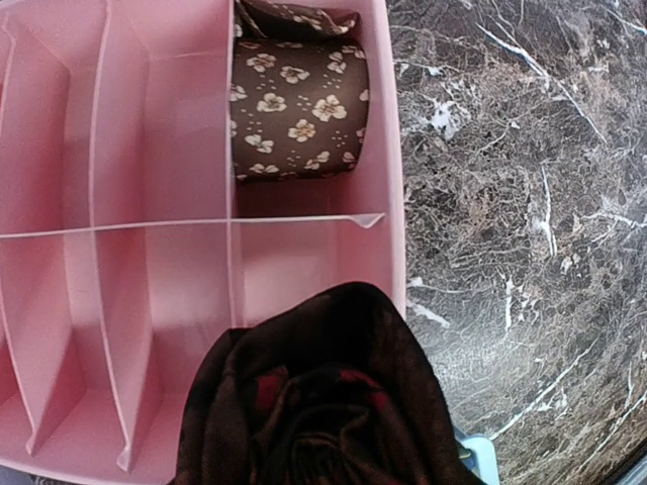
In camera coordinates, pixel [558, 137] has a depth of 229 millimetres.
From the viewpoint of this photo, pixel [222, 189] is 188 millimetres away.
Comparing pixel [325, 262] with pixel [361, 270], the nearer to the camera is pixel [361, 270].
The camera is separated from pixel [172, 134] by 184 millimetres.
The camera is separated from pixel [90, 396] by 180 millimetres.
